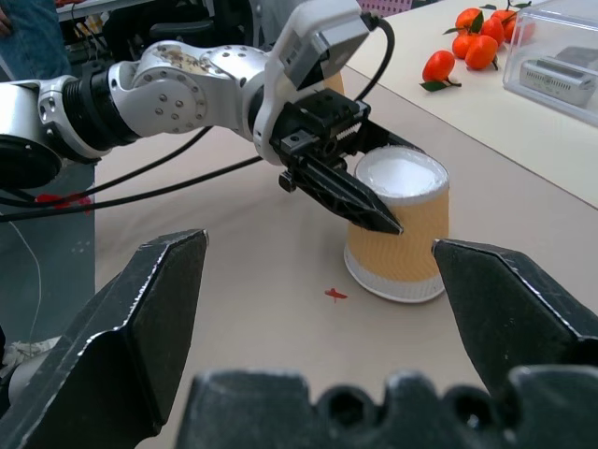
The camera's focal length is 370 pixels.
measured depth of the surface at 539,95 (mm) = 425
the surface at 152,111 / the surface at 357,294 distance (mm) = 204
camera-to-held cup at 411,253 distance (mm) = 232
